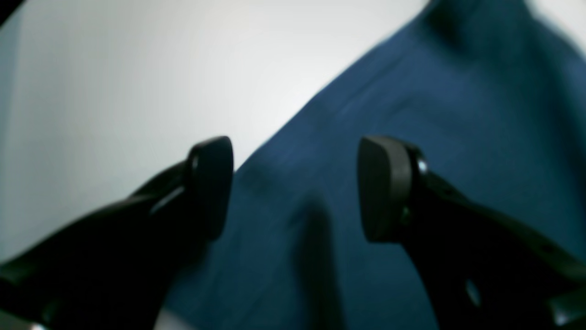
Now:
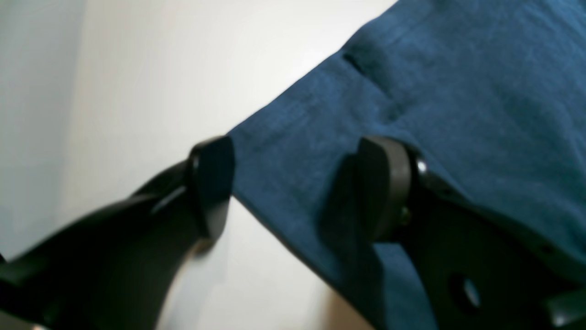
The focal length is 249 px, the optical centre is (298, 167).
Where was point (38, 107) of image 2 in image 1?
out of view
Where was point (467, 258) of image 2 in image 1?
on the gripper
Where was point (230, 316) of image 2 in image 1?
out of view
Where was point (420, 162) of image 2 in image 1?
on the gripper
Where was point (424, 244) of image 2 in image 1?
on the gripper
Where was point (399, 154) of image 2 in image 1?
on the gripper
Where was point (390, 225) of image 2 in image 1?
on the gripper
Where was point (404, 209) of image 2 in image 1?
on the gripper
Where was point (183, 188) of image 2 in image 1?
on the gripper
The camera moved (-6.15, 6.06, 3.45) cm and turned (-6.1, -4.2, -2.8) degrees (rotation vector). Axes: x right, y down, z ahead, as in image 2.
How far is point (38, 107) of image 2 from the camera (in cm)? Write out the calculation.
Match in image 1: out of view, so can't triangulate
Depth ≈ 11.8 cm
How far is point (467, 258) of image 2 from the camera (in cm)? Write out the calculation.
Match in image 1: it moves with the camera, so can't triangulate
Depth ≈ 6.3 cm
